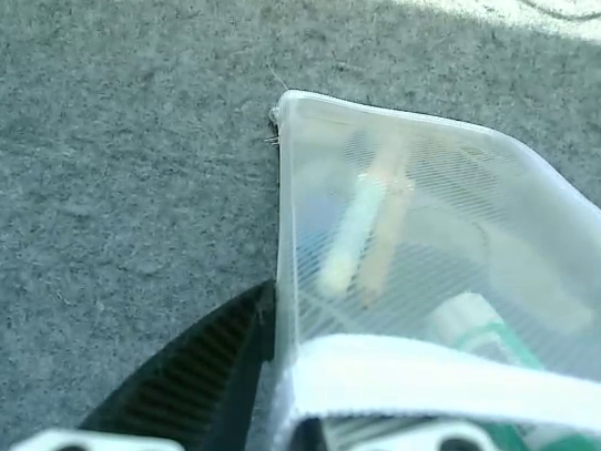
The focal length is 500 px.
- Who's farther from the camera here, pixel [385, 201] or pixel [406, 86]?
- Pixel [406, 86]
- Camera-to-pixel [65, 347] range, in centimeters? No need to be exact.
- Around 27 centimeters
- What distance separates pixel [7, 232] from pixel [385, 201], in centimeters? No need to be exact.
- Around 20 centimeters
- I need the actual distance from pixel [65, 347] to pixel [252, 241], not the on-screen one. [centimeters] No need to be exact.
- Around 12 centimeters
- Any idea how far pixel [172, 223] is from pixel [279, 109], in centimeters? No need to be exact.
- Around 8 centimeters
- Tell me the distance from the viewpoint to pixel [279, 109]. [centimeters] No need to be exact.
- Around 27 centimeters
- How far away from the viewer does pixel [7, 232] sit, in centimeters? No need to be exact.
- Around 26 centimeters
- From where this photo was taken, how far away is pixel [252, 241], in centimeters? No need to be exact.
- Around 27 centimeters
